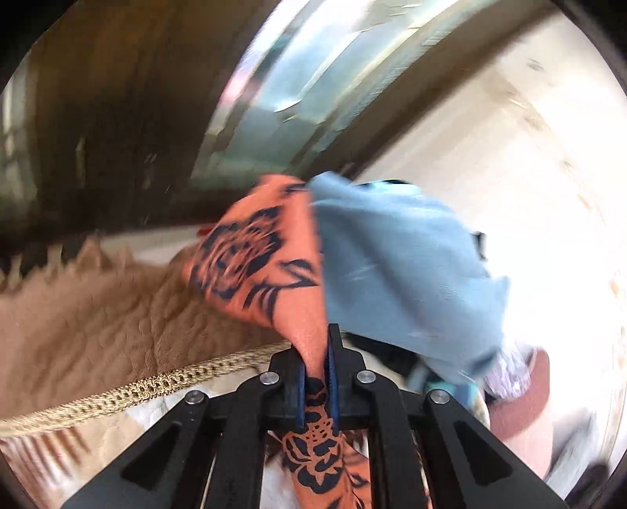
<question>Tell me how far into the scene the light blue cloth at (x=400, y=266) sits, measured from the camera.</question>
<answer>Somewhere near 20.1cm.</answer>
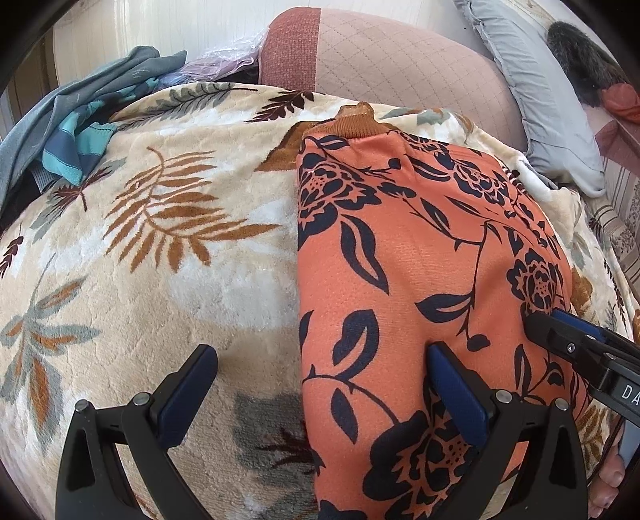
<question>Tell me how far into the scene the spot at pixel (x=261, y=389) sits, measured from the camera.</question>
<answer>Somewhere near 11.2cm.</answer>
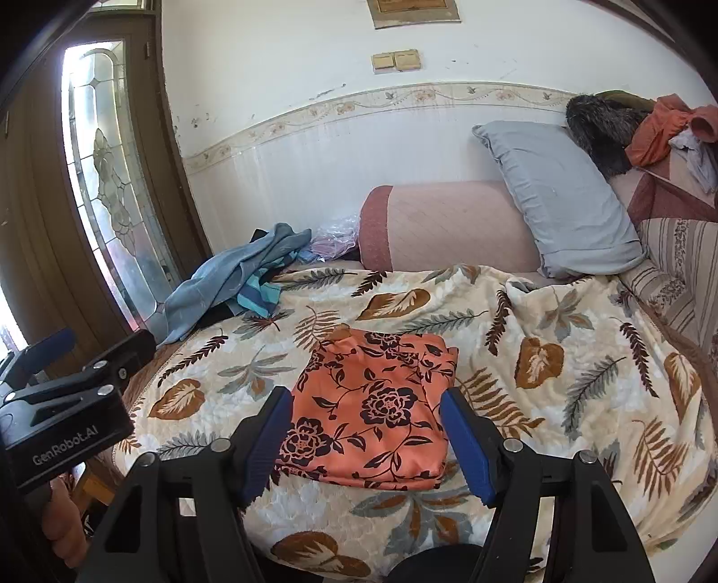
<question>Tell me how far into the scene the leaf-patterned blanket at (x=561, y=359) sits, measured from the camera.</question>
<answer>Somewhere near 41.4cm.</answer>
